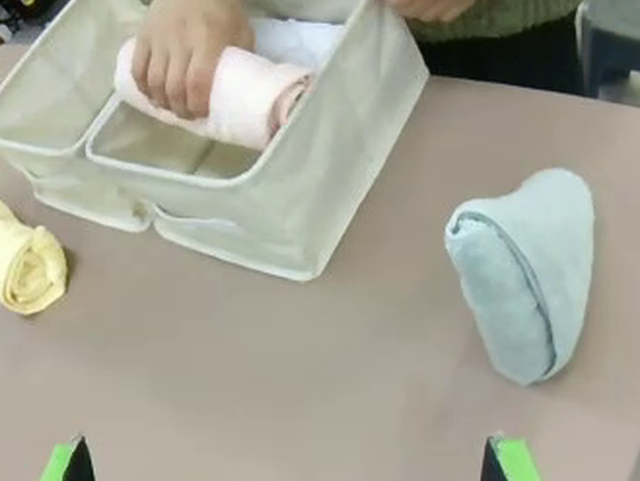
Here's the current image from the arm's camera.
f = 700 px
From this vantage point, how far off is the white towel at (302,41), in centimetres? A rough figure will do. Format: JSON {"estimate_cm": 71}
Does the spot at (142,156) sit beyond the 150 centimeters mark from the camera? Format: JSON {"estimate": false}
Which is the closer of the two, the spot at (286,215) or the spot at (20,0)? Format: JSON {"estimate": "spot at (286,215)"}
